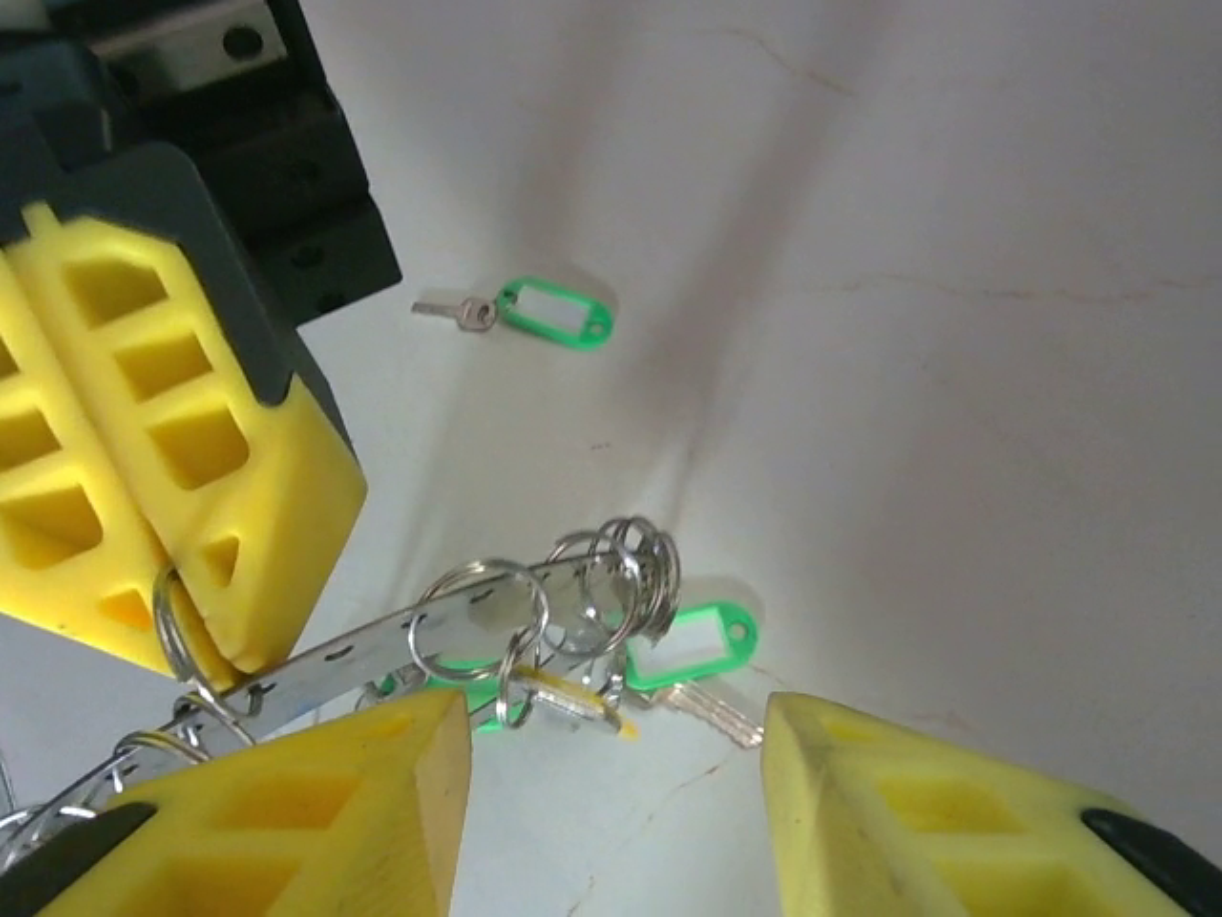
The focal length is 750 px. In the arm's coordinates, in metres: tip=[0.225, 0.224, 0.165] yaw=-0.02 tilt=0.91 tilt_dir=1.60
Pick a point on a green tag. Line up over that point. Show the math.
Green tag: at (541, 306)
Where the gripper would land: (643, 776)
Error right in the picture: about -0.039 m
Error up in the picture: about 0.174 m
Picture right, in the arm's axes = (cos(yaw), sin(yaw)) = (cos(-0.02), sin(-0.02)) = (1.000, -0.020)
Picture up, in the arm's axes = (-sin(yaw), cos(yaw)) = (0.020, 1.000)
Move = error right * picture right + error up * picture up = -0.039 * (1.000, -0.020) + 0.174 * (0.020, 1.000) = (-0.036, 0.175) m
Goal = tip + move = (0.225, 0.224) + (-0.036, 0.175) = (0.189, 0.399) m
Distance to move = sqrt((-0.036)^2 + 0.175^2) = 0.179 m
Lined up before the move (within 0.02 m)? 0.179 >= 0.02, so no
